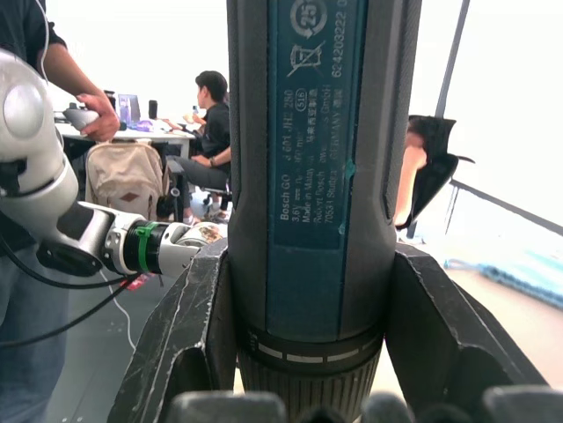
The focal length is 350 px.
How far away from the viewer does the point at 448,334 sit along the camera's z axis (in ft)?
0.192

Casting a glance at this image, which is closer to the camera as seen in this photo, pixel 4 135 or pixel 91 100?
pixel 4 135

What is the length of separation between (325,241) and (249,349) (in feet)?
0.110

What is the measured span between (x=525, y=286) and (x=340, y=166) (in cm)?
70.9

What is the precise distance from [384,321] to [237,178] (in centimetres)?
4.8

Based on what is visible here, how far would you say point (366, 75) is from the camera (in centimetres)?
5.9

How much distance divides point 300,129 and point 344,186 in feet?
0.043

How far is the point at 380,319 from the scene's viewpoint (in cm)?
7.9

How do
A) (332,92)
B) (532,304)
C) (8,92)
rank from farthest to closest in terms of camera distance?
(532,304) → (8,92) → (332,92)

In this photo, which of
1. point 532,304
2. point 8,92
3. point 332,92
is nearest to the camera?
point 332,92

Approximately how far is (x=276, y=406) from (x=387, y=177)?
43mm

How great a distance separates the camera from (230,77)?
6.5cm

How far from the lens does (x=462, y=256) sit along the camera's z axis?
739 millimetres

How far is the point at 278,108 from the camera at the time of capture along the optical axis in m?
0.061

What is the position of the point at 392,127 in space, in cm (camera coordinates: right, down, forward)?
(2.0, -1.5, 6.4)

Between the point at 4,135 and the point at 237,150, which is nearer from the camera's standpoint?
the point at 237,150

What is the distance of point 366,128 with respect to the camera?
6.2 cm

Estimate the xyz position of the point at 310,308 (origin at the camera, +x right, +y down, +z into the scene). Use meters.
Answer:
(0.005, 0.021, 0.072)

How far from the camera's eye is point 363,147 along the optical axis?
62 mm

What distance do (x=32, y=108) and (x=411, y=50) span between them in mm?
301

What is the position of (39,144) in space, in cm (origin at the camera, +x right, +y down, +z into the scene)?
(-20.1, -5.3, 27.9)

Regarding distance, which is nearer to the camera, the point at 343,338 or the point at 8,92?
the point at 343,338

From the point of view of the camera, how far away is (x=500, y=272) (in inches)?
25.51
